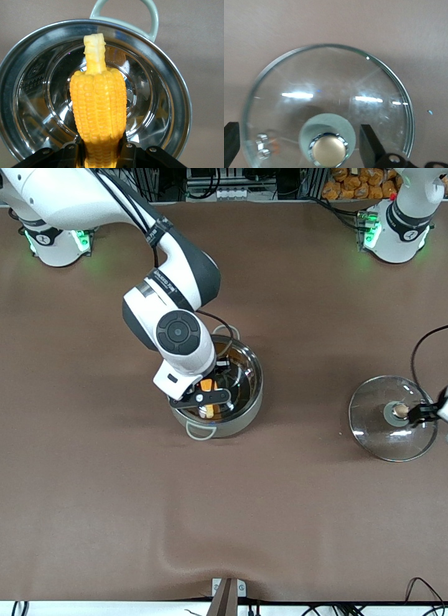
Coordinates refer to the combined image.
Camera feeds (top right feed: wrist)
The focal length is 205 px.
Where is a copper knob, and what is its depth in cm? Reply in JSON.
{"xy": [328, 150], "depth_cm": 23.0}
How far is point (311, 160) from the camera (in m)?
0.238
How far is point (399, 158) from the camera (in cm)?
10.4
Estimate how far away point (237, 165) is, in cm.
29.9
